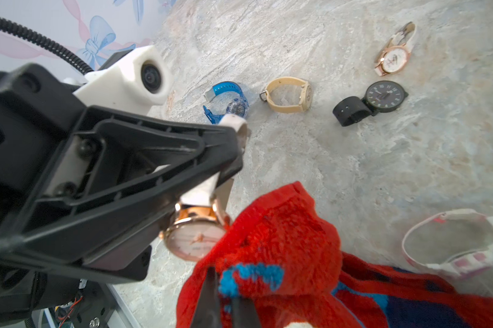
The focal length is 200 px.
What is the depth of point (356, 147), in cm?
24.8
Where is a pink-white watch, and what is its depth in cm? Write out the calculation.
Location: (452, 243)
Opposite edges: (440, 276), (462, 208)
Size in pixels = √((462 - 440)² + (276 - 208)²) = 71 px
Actual size ≈ 6.0 cm
Distance from the camera = focal length × actual size / size in pixels = 200 × 6.0 / 71 = 16.9 cm
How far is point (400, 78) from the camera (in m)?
0.253
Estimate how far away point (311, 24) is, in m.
0.342
